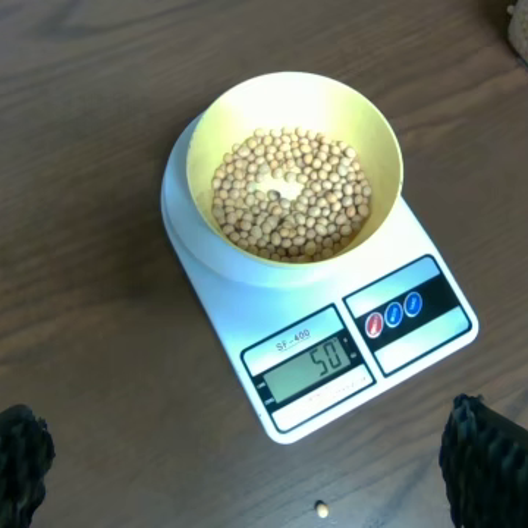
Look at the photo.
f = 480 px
The white digital scale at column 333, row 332, left of the hand or right of it? Return JSON. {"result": "right"}
how should the end effector move to reach the yellow bowl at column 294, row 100, relative to itself
Give it in cm. Return JSON. Use signs: + is left and down and forward. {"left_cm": -2.9, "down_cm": -3.4, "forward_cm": 23.8}
remaining end effector advance to the white digital scale? Give it in cm. Return JSON. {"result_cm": 17.7}
